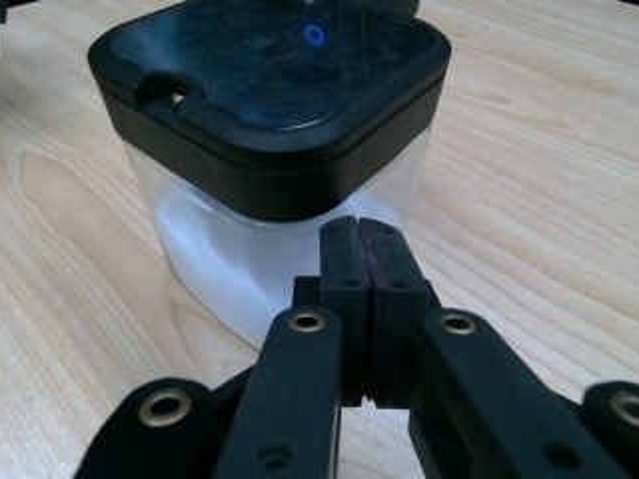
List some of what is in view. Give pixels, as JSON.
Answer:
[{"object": "black lid", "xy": [272, 76]}]

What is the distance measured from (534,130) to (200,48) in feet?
0.65

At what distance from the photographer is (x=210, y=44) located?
0.11 meters

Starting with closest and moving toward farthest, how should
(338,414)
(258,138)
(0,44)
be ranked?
1. (338,414)
2. (258,138)
3. (0,44)

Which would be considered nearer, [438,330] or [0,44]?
[438,330]

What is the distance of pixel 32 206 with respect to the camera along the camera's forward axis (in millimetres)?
189

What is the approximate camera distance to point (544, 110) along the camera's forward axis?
0.832 ft

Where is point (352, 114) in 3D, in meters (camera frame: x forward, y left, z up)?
(0.096, -0.007, 0.028)

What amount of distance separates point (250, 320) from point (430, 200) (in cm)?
10.3

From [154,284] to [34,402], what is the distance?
0.05m

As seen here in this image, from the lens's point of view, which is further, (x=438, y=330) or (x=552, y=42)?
(x=552, y=42)

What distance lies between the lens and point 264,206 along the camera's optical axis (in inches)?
3.84

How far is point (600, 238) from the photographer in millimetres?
185

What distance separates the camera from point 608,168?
217 mm

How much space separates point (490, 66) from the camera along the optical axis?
289 millimetres

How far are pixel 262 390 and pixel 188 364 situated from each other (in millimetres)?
93

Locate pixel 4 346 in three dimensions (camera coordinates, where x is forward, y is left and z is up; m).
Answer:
(0.144, 0.105, -0.036)

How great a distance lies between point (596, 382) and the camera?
0.462 feet
